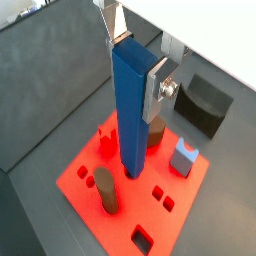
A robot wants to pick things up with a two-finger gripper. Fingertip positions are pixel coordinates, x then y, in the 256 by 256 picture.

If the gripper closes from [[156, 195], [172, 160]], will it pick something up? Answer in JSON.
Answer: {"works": false, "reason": "finger_hits_object"}

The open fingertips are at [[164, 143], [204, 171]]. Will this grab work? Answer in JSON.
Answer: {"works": true}

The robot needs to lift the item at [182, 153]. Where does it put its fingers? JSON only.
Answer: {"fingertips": [[175, 175], [187, 147]]}

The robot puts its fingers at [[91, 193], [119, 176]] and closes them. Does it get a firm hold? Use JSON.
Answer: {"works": true}

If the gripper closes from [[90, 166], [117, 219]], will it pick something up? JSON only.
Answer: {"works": true}

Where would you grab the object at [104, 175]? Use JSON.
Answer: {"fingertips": [[93, 198], [119, 177]]}

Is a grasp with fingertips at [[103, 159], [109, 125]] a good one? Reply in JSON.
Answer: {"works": true}

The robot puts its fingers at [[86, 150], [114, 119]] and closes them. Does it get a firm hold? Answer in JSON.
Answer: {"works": false, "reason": "slips"}

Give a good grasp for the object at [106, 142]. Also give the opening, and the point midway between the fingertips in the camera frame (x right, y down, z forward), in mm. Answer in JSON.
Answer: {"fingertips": [[96, 146], [121, 138]], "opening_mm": 56, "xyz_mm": [-34, 22, 335]}

